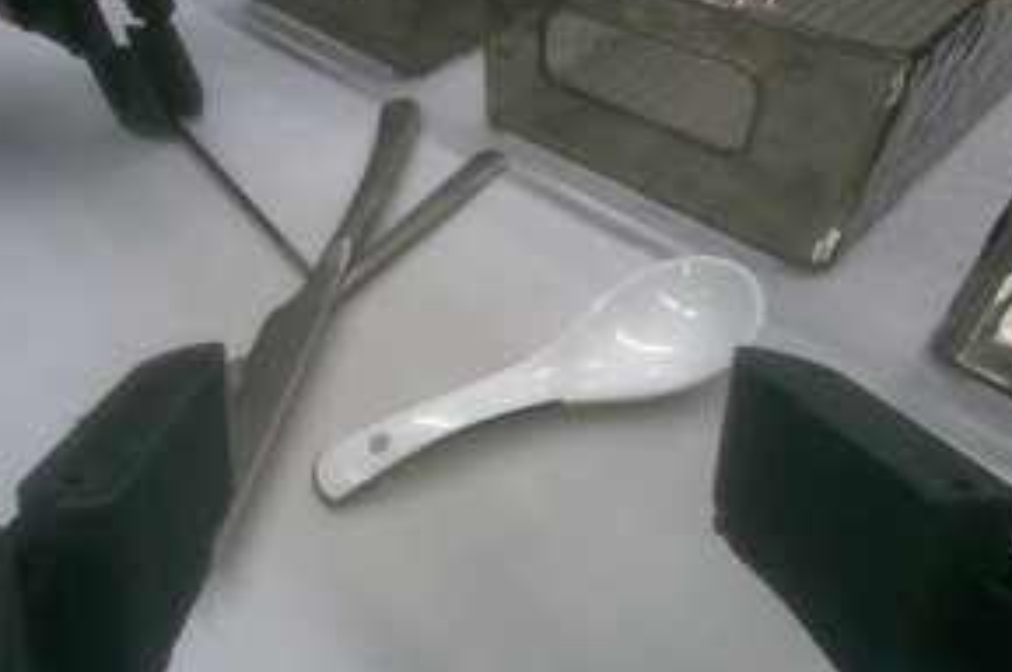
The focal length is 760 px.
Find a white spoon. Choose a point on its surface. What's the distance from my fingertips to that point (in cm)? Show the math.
Where the fingertips would meet: pixel (465, 384), depth ≈ 11.2 cm
White spoon: pixel (649, 344), depth ≈ 22.5 cm
Forward = object depth − fingertip depth = 22.5 − 11.2 = 11.3 cm
Right of the fingertips ≈ 6.3 cm
Down from the fingertips ≈ -0.5 cm
Straight-line distance = √(forward² + right² + down²) = √(11.3² + 6.3² + (-0.5)²) = 12.9 cm
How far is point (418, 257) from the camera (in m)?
0.270
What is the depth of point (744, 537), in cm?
9.4
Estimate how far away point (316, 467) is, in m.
0.209
